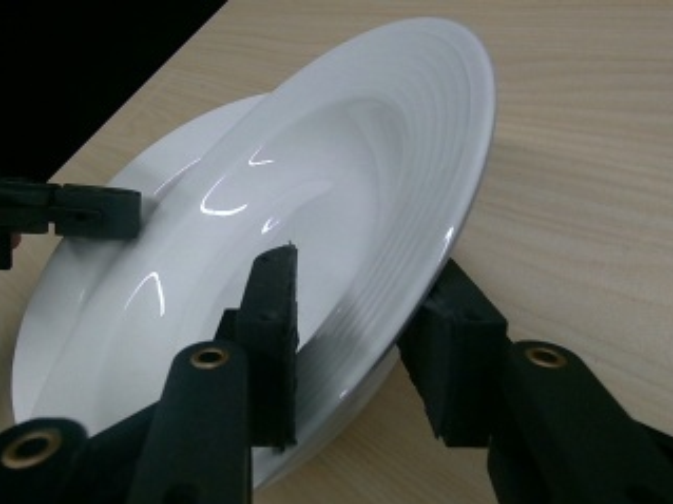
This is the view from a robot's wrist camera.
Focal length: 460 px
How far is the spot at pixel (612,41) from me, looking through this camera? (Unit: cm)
Somewhere near 24.4 centimetres.
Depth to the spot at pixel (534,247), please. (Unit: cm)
The camera is 19.6 centimetres from the spot at pixel (534,247).
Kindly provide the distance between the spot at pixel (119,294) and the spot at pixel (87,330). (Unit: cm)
approx 2.2 centimetres
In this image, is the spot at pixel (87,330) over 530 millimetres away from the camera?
nope
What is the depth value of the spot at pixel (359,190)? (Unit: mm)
Depth: 180 millimetres.
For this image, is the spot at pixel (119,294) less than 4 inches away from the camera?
nope
